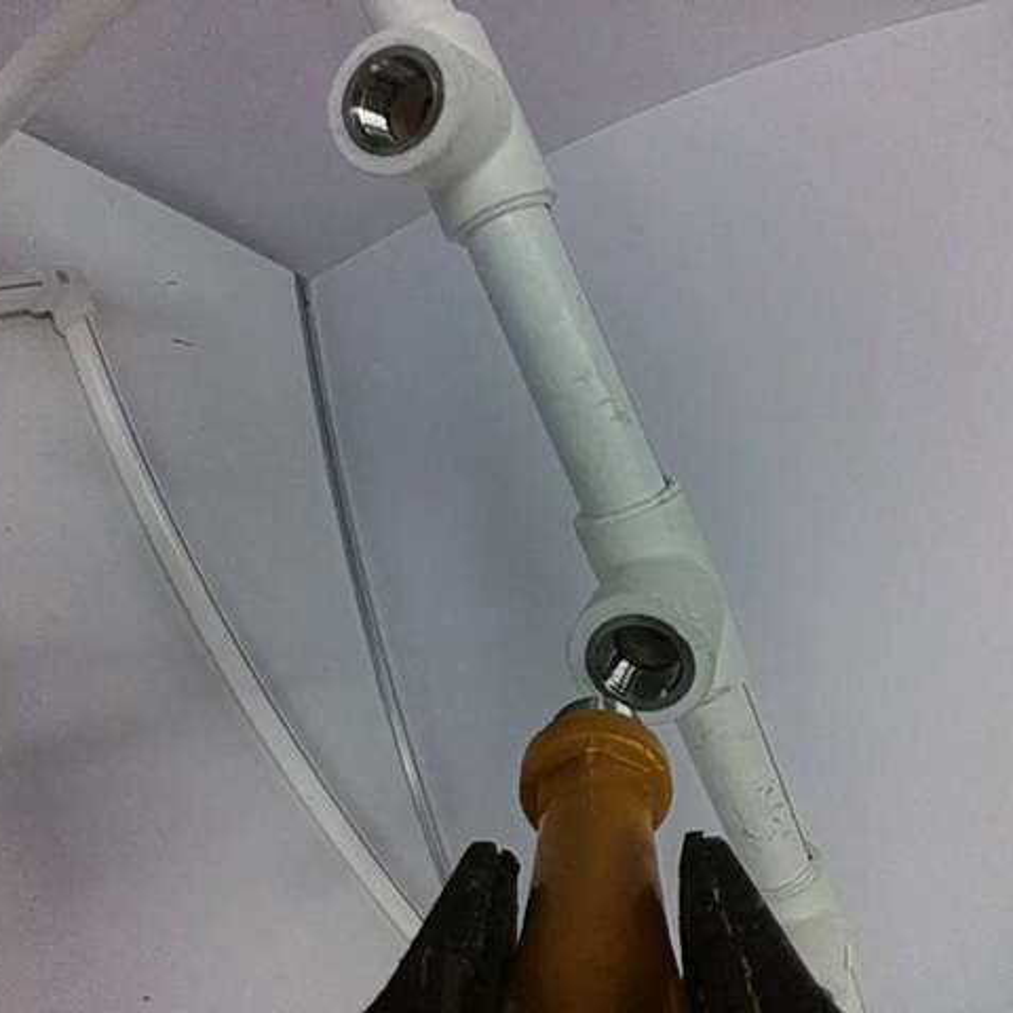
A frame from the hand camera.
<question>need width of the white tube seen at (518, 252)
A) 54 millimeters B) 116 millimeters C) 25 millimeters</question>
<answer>C</answer>
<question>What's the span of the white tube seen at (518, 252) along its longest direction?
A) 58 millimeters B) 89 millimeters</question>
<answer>B</answer>
